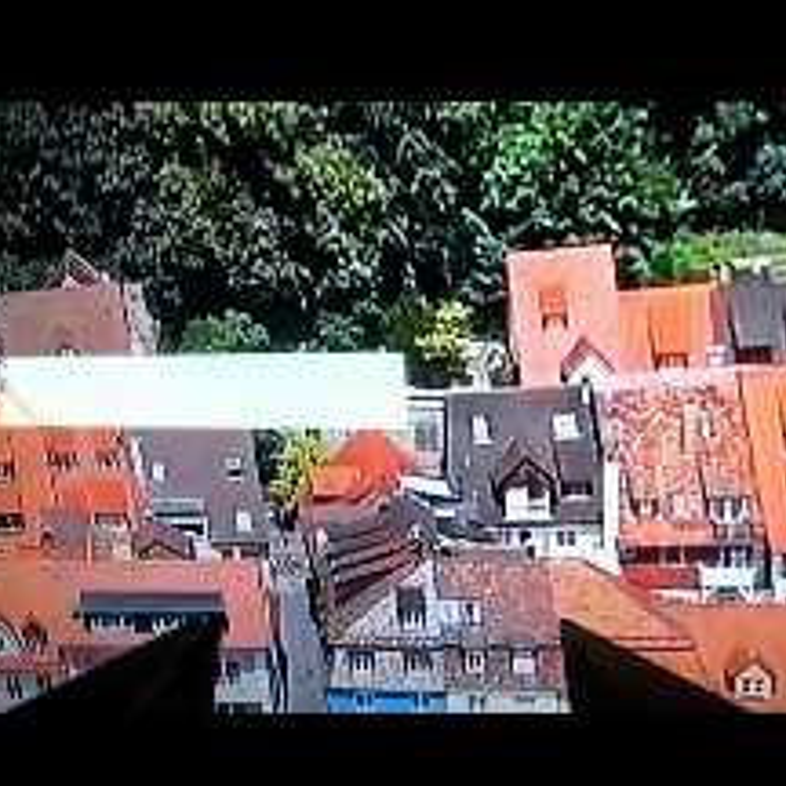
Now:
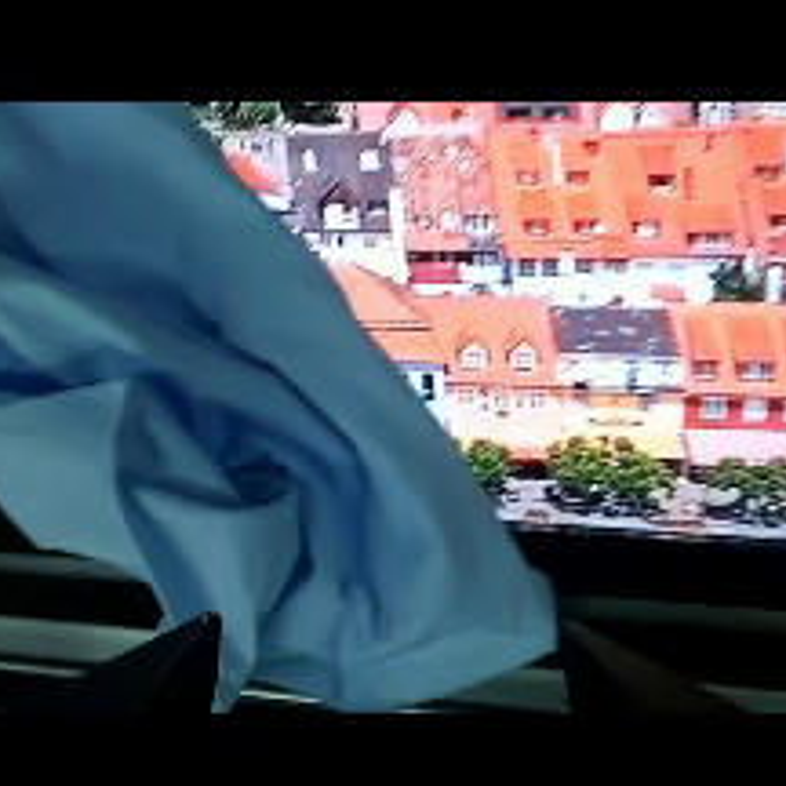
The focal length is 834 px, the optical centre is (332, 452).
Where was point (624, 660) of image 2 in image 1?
on the gripper
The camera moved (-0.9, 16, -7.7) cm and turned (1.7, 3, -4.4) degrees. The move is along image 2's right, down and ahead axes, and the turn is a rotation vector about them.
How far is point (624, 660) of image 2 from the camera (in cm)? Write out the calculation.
Same point in image 1: it moves with the camera, so can't triangulate
Estimated depth ≈ 16.4 cm
